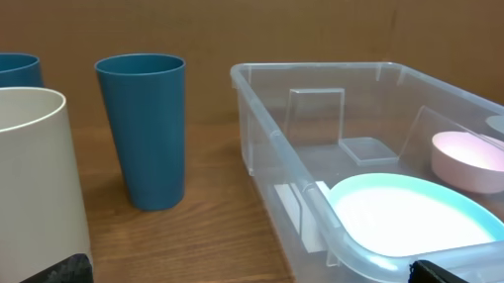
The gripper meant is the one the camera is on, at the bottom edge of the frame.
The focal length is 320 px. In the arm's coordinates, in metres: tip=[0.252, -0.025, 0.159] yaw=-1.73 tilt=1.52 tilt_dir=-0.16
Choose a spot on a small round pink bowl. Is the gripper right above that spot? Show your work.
Small round pink bowl: at (474, 165)
Spot straight below the gripper: below the image
Gap right in the image ≈ 0.258 m
Gap up in the image ≈ 0.248 m
Image right, in the arm's axes = (cos(yaw), sin(yaw)) = (cos(-1.73), sin(-1.73)) = (-0.159, -0.987)
Image up, in the arm's axes = (-sin(yaw), cos(yaw)) = (0.987, -0.159)
Move = gap right * image right + gap up * image up = 0.258 * (-0.159, -0.987) + 0.248 * (0.987, -0.159) = (0.204, -0.294) m
Goal = tip + move = (0.252, -0.025) + (0.204, -0.294) = (0.456, -0.319) m
Distance to move = sqrt(0.204^2 + (-0.294)^2) = 0.358 m
Lined up (within 0.02 m)? 0.358 >= 0.02, so no
